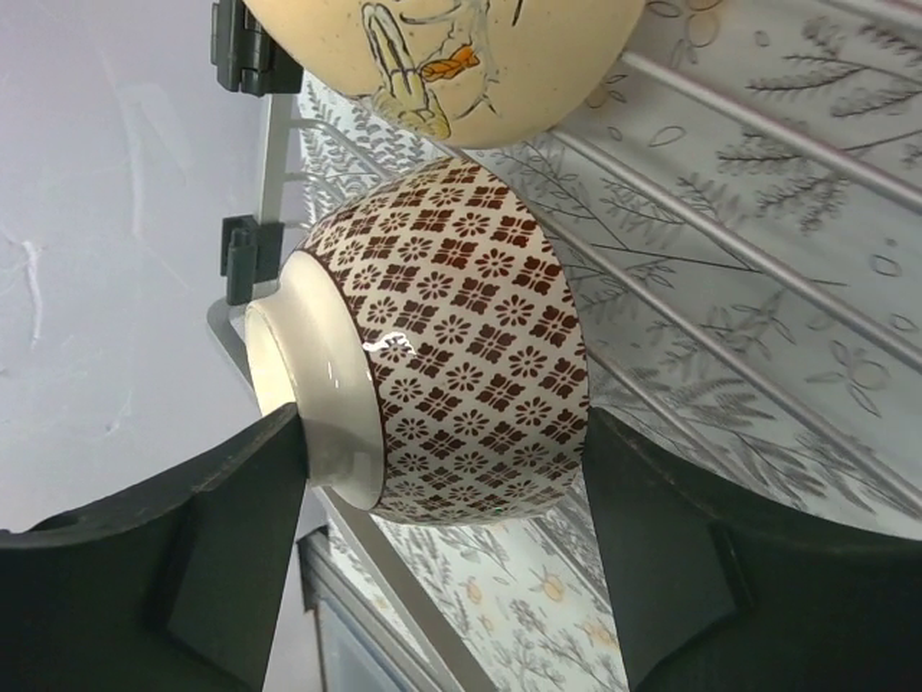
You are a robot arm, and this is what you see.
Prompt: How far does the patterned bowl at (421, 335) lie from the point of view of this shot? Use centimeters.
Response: Around 12.1 cm.

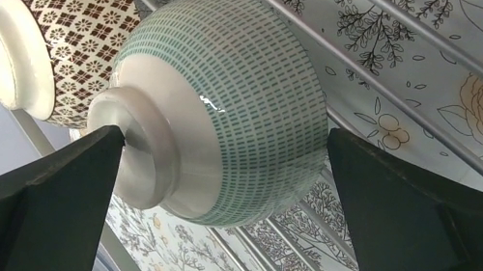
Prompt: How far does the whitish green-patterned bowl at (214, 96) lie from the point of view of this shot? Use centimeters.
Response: Around 12.9 cm.

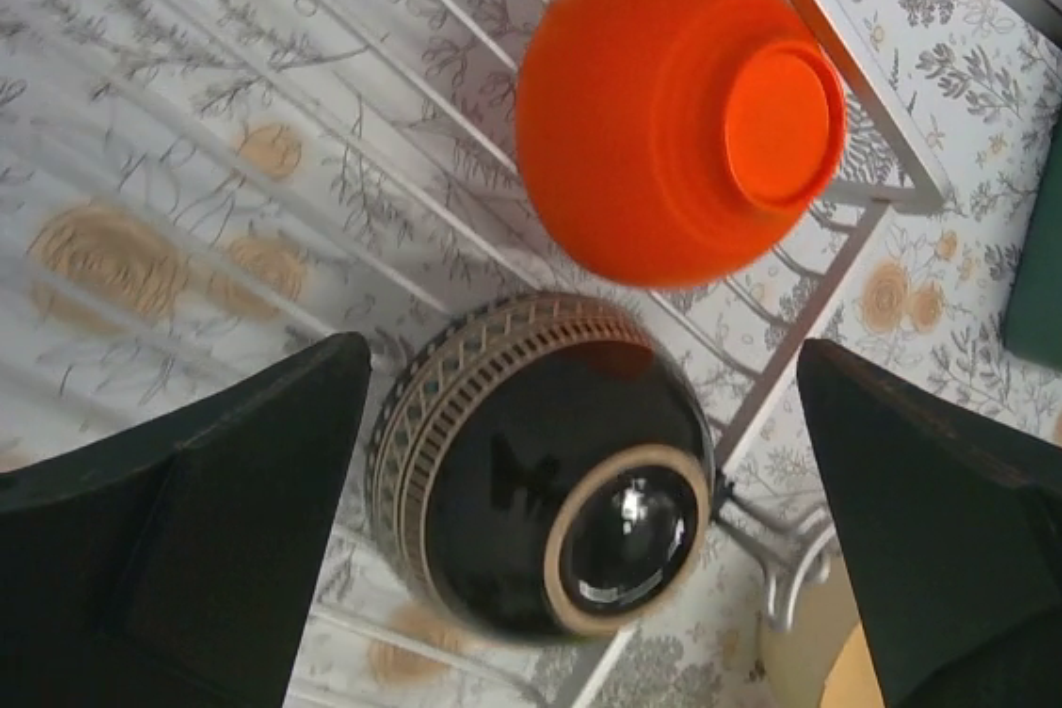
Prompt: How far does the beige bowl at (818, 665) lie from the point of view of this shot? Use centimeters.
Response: Around 33.4 cm.

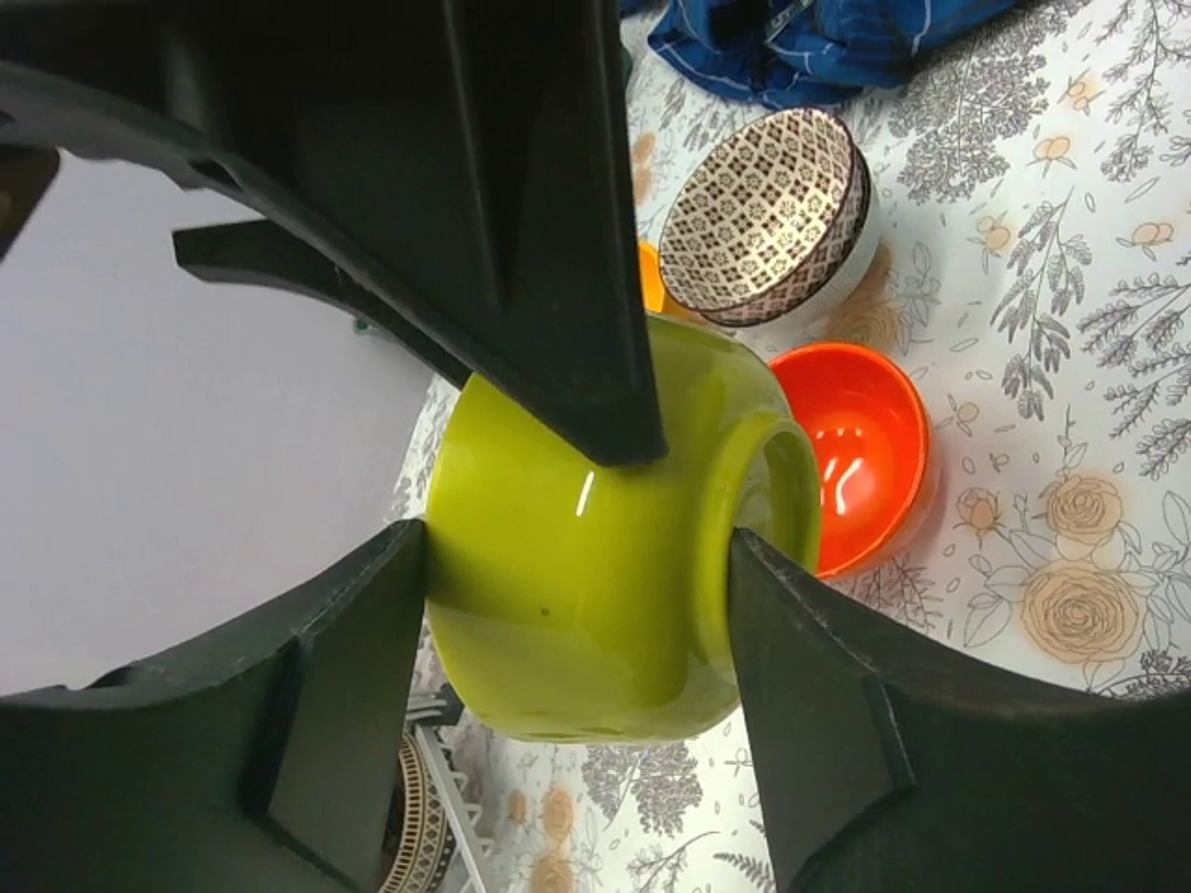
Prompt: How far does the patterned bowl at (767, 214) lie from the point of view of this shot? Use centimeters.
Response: Around 41.6 cm.

